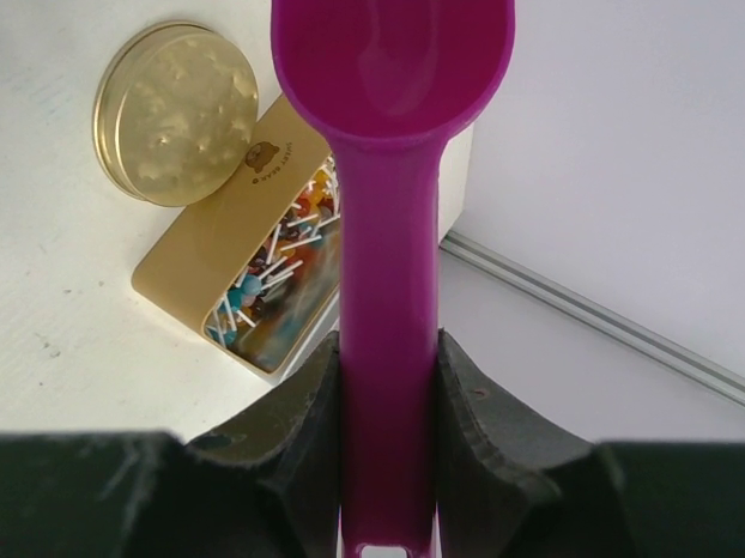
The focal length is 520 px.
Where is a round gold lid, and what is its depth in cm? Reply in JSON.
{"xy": [175, 109], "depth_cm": 22.4}
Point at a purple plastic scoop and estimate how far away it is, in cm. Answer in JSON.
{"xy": [391, 49], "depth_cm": 11.8}
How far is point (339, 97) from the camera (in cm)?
11.7
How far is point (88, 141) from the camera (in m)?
0.208
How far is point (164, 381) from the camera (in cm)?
33.0
